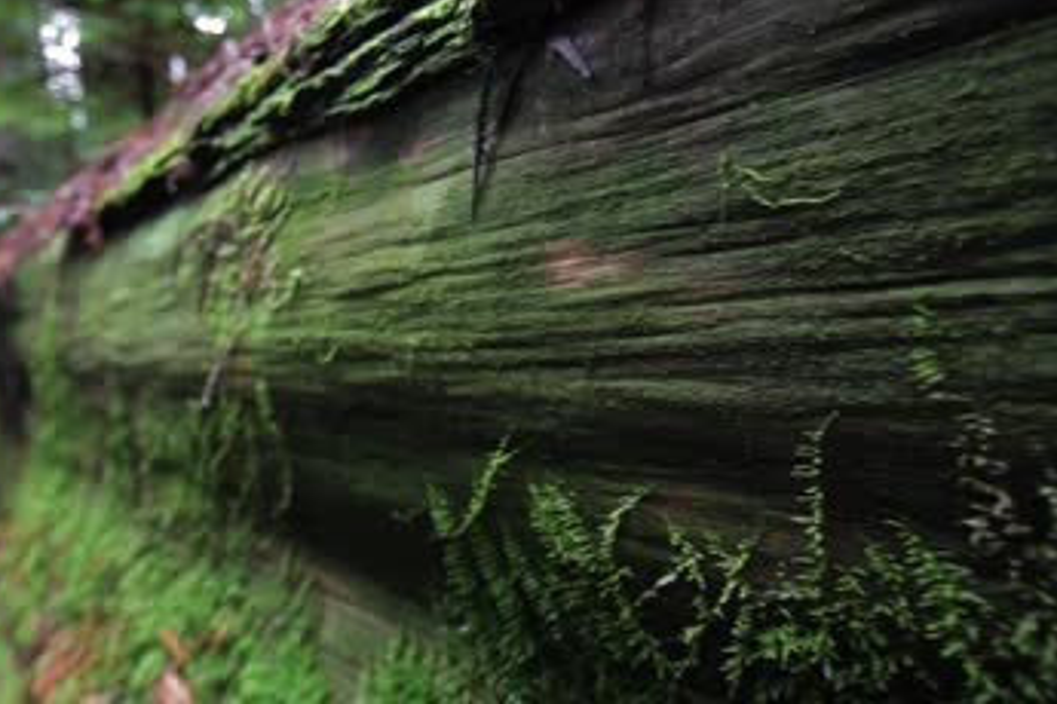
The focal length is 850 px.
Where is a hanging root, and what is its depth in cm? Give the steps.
Pixel: (494, 117)
Edge pixels: (473, 218), (510, 53)
Span in pixels = sqrt((510 - 473)**2 + (218 - 53)**2) = 169 px
Actual span ~ 20.0 cm
Depth = focal length * actual span / span in pixels = 850 * 20.0 / 169 = 100.6 cm
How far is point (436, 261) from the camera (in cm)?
104.9
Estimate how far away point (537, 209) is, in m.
0.963
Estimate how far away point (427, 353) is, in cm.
105.0
